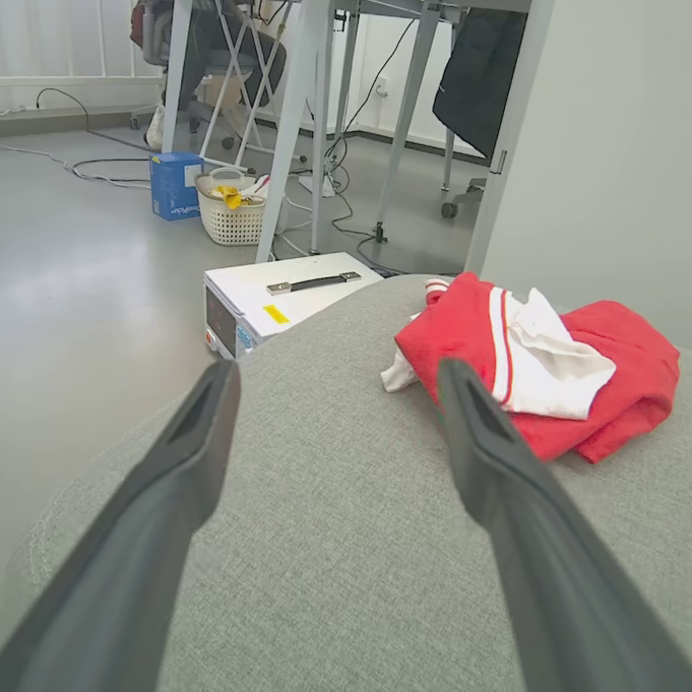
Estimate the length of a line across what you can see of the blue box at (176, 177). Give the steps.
Actual size ≈ 18.7 cm
Opposite edges: (176, 152), (176, 219)
Size in the image = 219 - 152 = 67 px
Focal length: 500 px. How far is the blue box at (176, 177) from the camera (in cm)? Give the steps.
Distance from the camera = focal length × actual size / size in the image = 500 × 18.7 / 67 = 139.6 cm
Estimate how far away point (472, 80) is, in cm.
156.6
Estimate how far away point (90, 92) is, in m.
2.299
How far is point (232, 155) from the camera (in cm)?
214.9
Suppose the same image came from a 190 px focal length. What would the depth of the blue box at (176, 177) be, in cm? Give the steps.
Distance from the camera = focal length × actual size / size in the image = 190 × 18.7 / 67 = 53.0 cm
